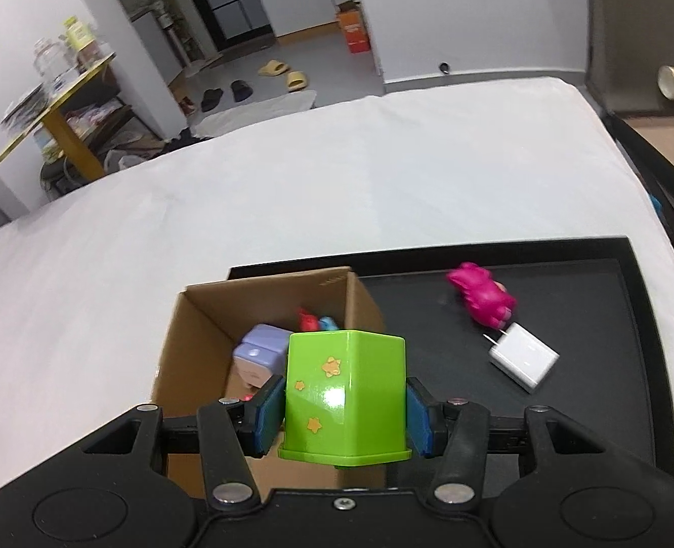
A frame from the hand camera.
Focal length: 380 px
The white charger at (523, 357): more than 10 cm from the lens or not? yes
From the camera's point of view, is the point at (483, 294) more than 12 cm away? yes
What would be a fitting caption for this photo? Gripper sorting small colourful items
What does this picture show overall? A gripper holds a green object with orange stars above an open cardboard box and a black tray on a white-covered surface.
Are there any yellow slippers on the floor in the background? Yes, there are.
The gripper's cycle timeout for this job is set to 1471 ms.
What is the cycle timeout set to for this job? The cycle timeout is set to 1471 ms.
